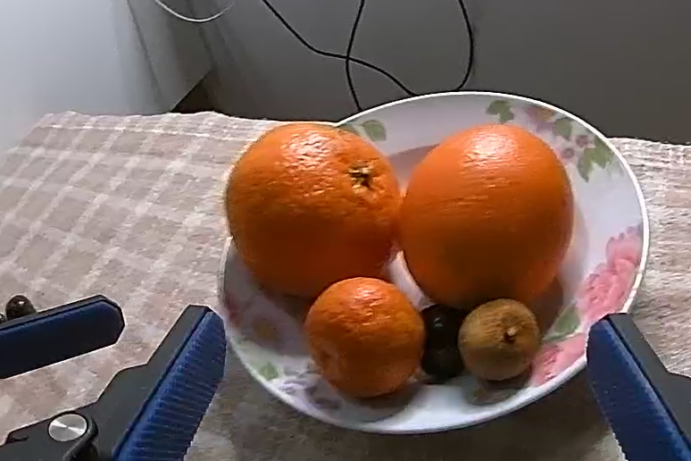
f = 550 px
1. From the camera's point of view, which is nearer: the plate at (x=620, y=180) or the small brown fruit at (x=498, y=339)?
the small brown fruit
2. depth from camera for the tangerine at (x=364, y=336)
approx. 16.4 centimeters
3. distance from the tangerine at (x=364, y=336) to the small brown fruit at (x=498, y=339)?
approx. 4.1 centimeters
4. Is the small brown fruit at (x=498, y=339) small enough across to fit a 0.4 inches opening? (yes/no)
no
